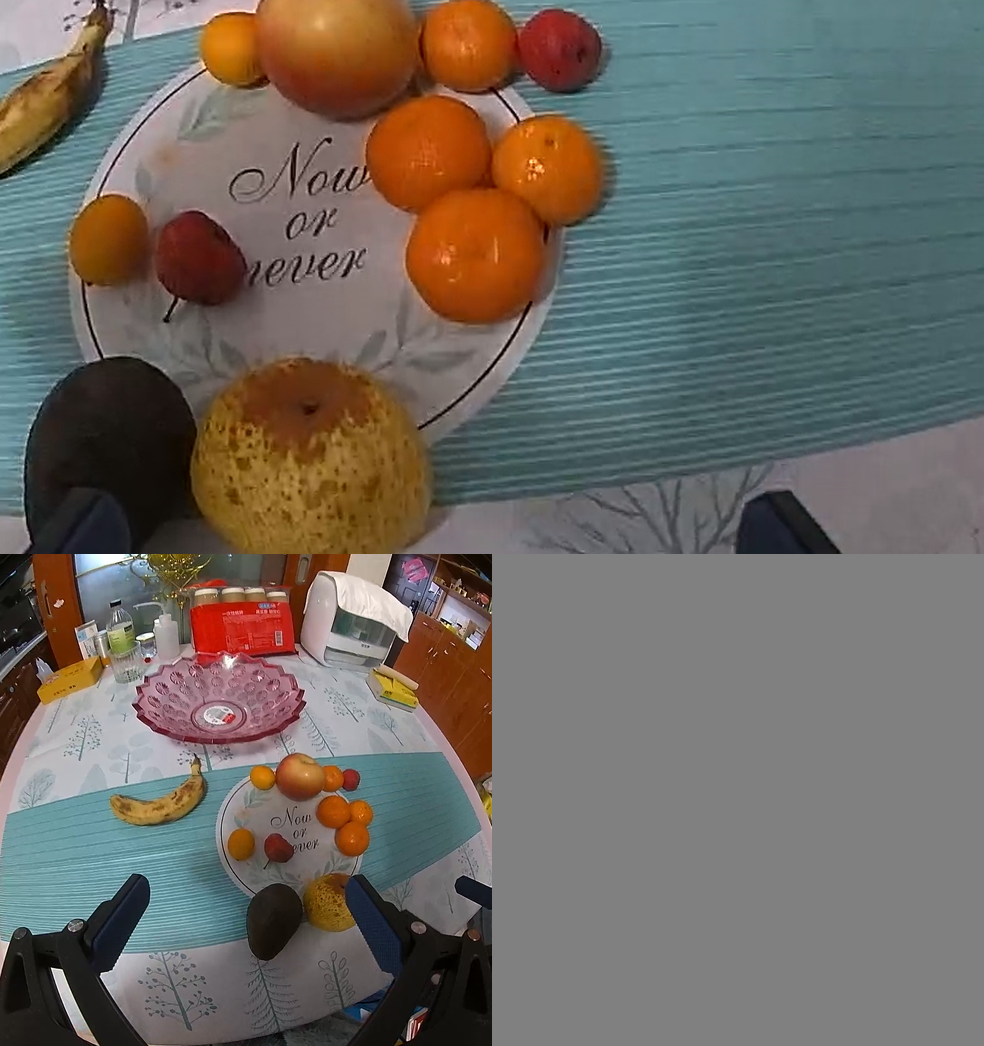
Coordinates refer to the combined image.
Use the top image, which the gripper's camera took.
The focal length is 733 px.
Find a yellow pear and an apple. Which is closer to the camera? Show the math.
Yellow pear: at (312, 467), depth ≈ 18.7 cm
Apple: at (338, 40), depth ≈ 25.2 cm
Comparison: 18.7 < 25.2
Closer to the camera: yellow pear
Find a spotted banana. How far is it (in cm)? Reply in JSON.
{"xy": [0, 124], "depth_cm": 28.5}
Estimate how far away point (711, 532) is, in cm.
22.4
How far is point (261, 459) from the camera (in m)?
0.190
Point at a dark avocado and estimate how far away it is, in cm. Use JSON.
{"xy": [110, 441], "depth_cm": 20.5}
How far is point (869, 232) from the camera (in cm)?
26.0
